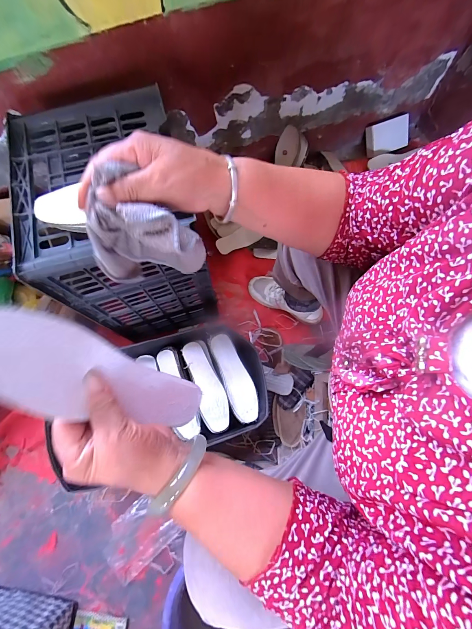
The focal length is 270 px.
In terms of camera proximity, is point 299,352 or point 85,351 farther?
point 299,352

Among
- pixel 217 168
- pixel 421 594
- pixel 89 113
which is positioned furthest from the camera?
pixel 89 113

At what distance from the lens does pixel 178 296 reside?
2.095 ft

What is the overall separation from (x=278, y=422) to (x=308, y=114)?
36.46 inches

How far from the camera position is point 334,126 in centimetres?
93.3

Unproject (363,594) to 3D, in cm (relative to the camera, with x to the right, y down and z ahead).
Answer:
(9.6, 21.1, 20.4)

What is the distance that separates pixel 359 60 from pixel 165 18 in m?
0.543

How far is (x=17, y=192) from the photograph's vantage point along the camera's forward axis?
436mm

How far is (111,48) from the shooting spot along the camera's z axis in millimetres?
537

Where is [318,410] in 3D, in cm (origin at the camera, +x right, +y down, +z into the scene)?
(22.6, 26.2, 74.0)

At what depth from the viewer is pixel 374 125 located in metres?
0.965

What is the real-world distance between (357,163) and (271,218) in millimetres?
951

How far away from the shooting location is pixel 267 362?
793 mm

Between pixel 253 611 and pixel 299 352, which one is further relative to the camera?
pixel 299 352

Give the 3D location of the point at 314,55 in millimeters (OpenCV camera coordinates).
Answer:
(200, -660, 692)

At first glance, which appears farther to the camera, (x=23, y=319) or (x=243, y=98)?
(x=243, y=98)

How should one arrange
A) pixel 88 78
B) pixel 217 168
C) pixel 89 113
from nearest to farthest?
pixel 217 168
pixel 89 113
pixel 88 78

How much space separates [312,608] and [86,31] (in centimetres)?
88.1

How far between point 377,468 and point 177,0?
823mm

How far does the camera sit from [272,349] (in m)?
0.804

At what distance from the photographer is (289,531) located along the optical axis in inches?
9.35

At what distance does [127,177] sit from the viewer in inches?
9.20

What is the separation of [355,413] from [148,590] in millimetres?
779
